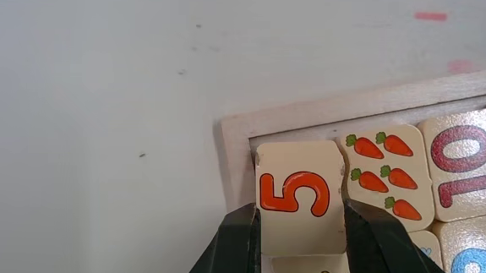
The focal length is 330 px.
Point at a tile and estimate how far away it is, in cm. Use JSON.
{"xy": [470, 177], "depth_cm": 11.0}
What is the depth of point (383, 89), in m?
0.11
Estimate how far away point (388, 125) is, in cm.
11.3
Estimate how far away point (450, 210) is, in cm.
11.0
